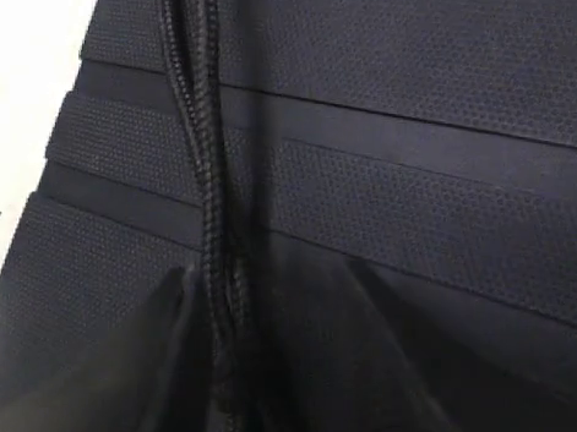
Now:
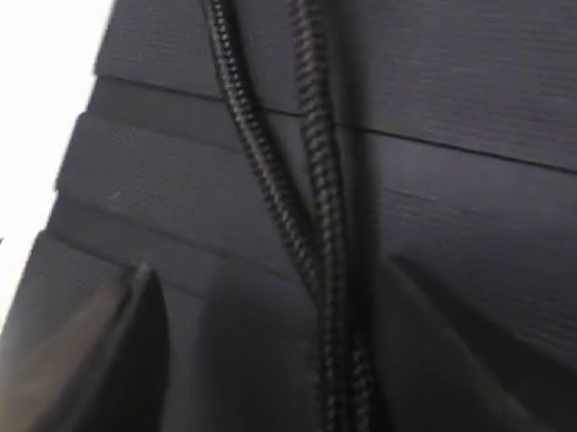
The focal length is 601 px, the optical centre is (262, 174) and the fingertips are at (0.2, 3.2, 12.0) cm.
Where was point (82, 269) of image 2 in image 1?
[67, 219]
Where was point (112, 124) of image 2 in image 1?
[94, 100]
